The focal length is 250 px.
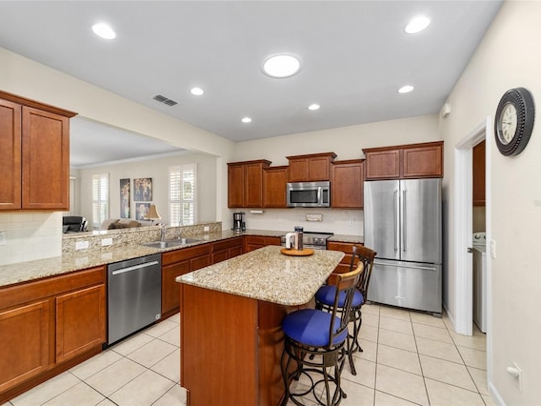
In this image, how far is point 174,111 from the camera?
3.65m

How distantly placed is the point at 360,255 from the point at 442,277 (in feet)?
5.67

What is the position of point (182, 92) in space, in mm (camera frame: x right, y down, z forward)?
(-1095, -1362, 3048)

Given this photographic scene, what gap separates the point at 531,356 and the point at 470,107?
2.07m

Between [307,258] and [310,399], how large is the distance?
1065mm

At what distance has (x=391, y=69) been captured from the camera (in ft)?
8.45

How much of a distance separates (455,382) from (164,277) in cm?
301

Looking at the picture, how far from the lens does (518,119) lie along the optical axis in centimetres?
156

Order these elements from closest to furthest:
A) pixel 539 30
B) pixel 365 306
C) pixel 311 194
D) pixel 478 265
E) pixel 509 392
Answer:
pixel 539 30, pixel 509 392, pixel 478 265, pixel 365 306, pixel 311 194

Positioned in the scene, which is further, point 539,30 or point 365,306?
point 365,306

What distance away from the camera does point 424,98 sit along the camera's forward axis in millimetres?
3306

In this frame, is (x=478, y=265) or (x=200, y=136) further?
(x=200, y=136)

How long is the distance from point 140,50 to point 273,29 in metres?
1.23

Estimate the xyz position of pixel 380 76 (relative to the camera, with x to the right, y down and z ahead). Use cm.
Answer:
(118, -136, 273)

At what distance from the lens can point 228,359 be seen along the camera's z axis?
5.10 ft

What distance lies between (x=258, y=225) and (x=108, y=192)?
5.75 meters

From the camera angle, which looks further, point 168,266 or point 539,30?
point 168,266

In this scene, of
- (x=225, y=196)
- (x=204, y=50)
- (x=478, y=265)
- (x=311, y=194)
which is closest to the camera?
(x=204, y=50)

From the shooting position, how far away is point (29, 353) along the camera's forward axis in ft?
6.11

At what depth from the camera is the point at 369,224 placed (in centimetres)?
365

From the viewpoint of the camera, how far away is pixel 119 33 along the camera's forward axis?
1.98 meters

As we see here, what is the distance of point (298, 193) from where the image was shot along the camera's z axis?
4471 mm

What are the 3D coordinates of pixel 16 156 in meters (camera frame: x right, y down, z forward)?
(-2.14, -0.39, 2.03)
